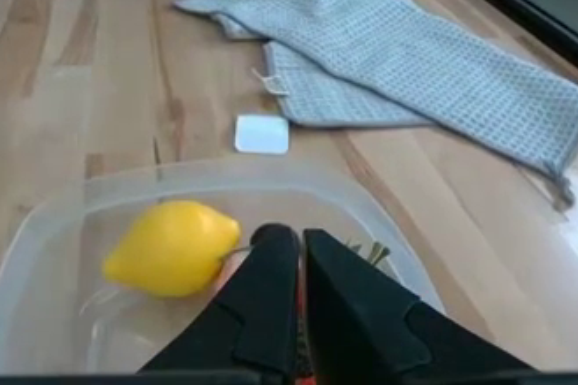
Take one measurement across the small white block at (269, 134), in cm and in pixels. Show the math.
Physical size ~ 3.6 cm
Endpoints: (236, 134), (289, 134)
Size in the image = 289 - 236 = 53 px
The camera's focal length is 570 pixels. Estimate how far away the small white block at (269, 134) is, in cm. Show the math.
Depth = focal length * physical size / size in the image = 570 * 3.6 / 53 = 38.7 cm
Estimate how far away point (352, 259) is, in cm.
9.0
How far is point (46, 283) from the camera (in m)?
0.28
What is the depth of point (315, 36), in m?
0.50
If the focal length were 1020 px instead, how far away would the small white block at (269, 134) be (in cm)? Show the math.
Depth = focal length * physical size / size in the image = 1020 * 3.6 / 53 = 69.3 cm
